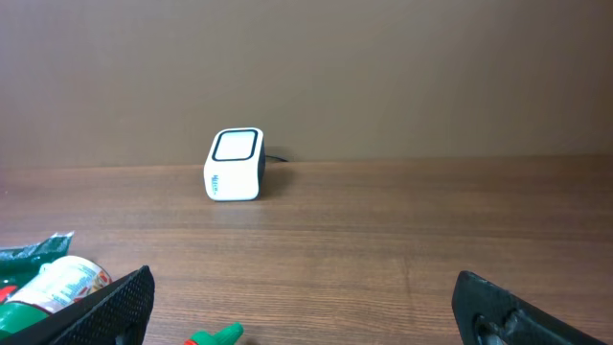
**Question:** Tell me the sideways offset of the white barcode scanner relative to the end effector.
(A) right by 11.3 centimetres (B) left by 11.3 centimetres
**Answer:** (B)

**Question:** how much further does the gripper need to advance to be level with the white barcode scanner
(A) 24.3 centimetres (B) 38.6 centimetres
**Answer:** (B)

